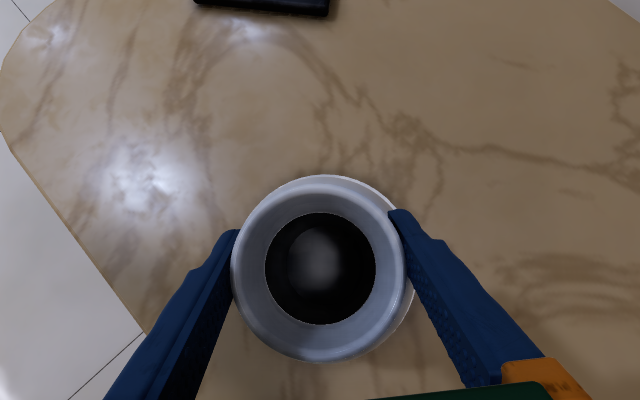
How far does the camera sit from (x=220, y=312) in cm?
12.0

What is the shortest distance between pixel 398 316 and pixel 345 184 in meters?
0.094

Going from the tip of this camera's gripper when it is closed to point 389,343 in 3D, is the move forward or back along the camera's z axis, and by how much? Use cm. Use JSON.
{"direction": "forward", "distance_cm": 14.0}

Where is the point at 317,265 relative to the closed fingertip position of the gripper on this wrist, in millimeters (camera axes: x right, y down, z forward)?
(-1, 47, 144)

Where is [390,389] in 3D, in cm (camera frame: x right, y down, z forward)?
(6.7, 17.9, 29.9)

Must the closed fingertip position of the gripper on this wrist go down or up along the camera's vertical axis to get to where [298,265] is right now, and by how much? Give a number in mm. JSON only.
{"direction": "down", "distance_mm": 47}

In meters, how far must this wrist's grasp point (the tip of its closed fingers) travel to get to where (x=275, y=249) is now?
0.137

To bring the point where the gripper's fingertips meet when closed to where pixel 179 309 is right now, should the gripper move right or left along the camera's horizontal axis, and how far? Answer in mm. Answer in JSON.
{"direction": "left", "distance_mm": 44}

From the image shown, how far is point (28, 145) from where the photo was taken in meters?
0.367

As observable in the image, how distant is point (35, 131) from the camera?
14.59 inches

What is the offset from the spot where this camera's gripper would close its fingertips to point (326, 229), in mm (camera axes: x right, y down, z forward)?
(8, 12, 151)

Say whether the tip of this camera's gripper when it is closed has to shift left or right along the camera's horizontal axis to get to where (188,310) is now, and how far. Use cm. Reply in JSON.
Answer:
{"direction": "left", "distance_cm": 4.1}

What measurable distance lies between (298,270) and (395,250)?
192 millimetres

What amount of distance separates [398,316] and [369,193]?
83 mm

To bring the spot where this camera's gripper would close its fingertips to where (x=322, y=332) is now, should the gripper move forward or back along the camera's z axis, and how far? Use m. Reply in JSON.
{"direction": "back", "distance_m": 0.023}

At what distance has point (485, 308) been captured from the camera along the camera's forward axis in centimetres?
8.7

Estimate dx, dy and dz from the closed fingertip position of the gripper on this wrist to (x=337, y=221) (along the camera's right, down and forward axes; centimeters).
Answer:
(1.9, 0.3, 14.1)

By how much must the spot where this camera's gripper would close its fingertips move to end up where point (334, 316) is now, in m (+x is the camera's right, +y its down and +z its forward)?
(0.015, 0.087, 0.117)

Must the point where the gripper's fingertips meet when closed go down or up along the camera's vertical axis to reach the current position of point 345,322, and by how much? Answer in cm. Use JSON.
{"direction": "down", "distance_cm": 4.0}

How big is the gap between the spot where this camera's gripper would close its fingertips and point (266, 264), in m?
0.131
